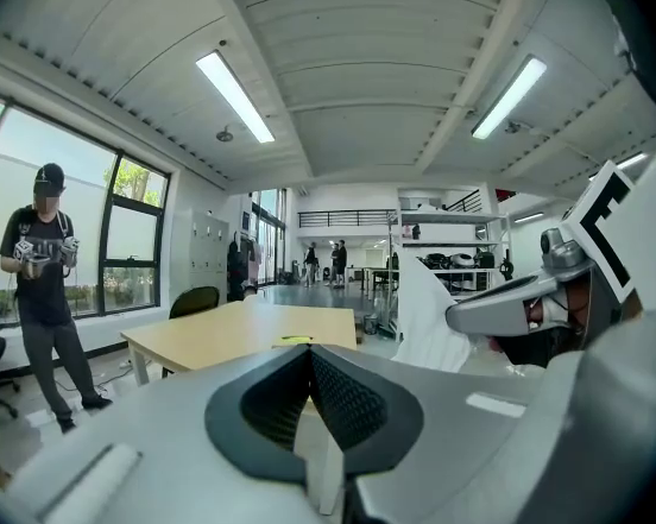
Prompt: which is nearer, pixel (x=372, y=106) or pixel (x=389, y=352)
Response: pixel (x=372, y=106)

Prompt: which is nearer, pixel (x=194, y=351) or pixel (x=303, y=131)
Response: pixel (x=194, y=351)

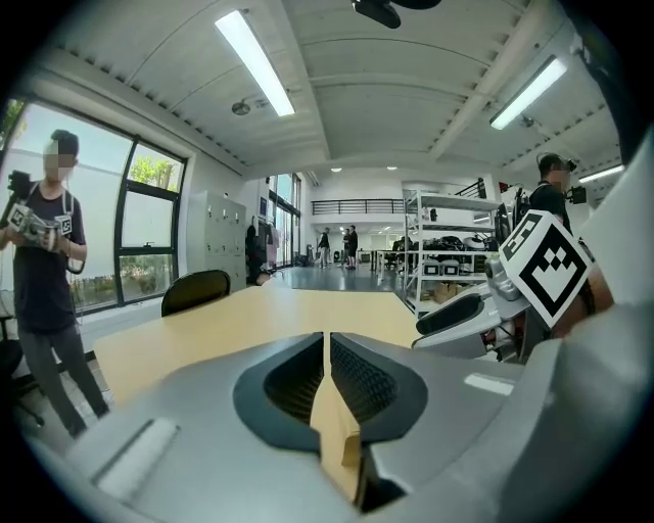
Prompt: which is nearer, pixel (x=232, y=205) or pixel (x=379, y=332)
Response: pixel (x=379, y=332)

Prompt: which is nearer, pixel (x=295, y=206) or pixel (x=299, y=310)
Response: pixel (x=299, y=310)

